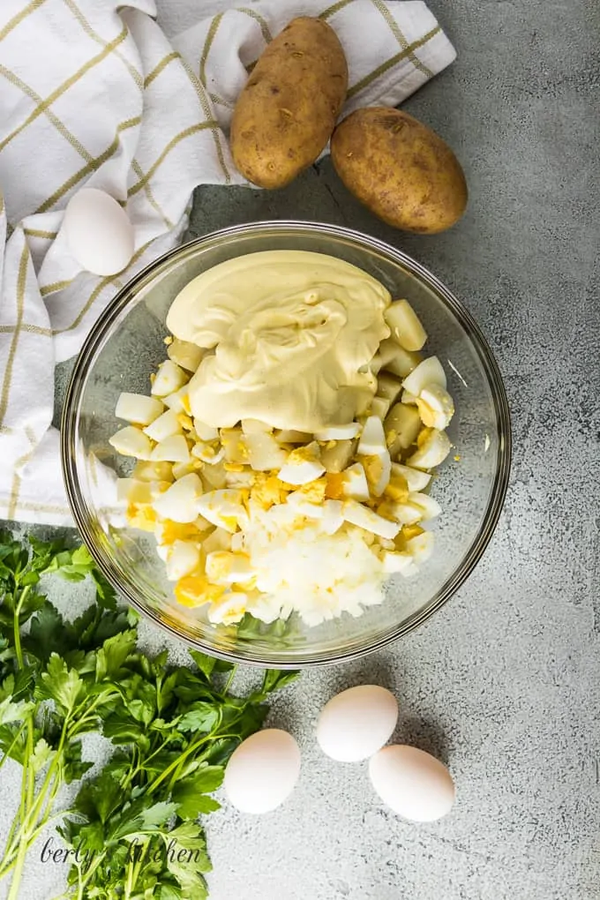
- Need depth of the white egg at (412, 783) from the camera. Give it in millimetres. Leave out the unit.
= 735
- The clear glass bowl: less than 500mm from camera? Write 1 for yes and 0 for no.
= 0
- Please give distance of point (236, 546) from the eggshell at (98, 232). Give it in millimetres. Leave out the unit.
= 210
- Report the depth value at point (236, 546). Give it in millimetres. Leave out the unit.
= 672
- Give the depth of the eggshell at (98, 232) relative to the camera. Give it in millimetres. Leave out the unit.
= 708
- Tell me the distance between the camera and the raw potato at (288, 103). Give it in millimetres. Leave out the unit.
= 699
- How far does the camera sit from point (318, 653)? Give it in millimetres. Leave out the unit.
= 728
- How far off is the white egg at (412, 783) from point (318, 653)? Give it in millimetres. Leave out the unit.
= 103
